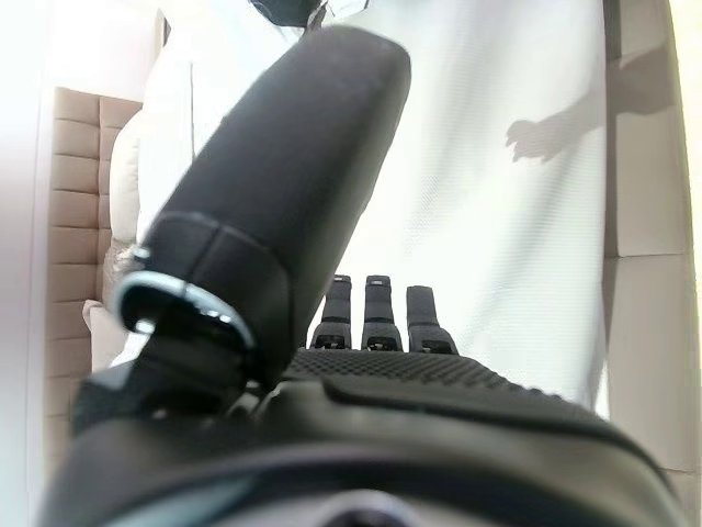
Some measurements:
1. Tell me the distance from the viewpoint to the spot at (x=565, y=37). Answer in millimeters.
370 mm or so.
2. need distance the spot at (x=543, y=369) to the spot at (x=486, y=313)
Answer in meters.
roughly 0.087 m
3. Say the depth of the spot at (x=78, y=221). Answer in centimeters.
Its depth is about 196.0 cm.
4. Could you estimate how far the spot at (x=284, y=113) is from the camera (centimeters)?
Close to 6.5 cm.
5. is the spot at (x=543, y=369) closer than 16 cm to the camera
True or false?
False.
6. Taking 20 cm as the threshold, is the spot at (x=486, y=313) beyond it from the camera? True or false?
True.
